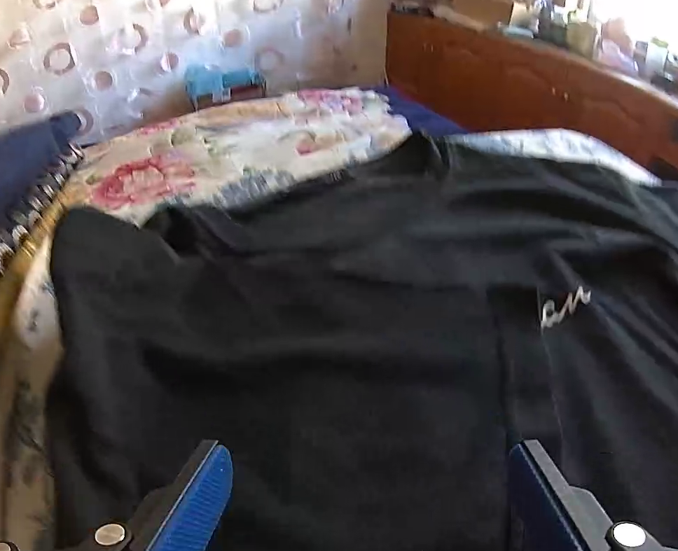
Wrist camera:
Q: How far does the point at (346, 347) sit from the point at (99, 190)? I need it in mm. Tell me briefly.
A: It's about 933 mm.
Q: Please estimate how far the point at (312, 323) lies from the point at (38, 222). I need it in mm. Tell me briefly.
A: Estimated: 171 mm.
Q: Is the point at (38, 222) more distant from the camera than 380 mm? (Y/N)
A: N.
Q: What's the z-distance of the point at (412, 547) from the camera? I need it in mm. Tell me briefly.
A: The depth is 119 mm.
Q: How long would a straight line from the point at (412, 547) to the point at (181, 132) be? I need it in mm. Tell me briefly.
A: Looks like 1184 mm.
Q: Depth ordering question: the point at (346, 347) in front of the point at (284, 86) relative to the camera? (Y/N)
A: Y.
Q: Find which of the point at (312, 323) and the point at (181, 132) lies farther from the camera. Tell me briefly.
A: The more distant is the point at (181, 132).
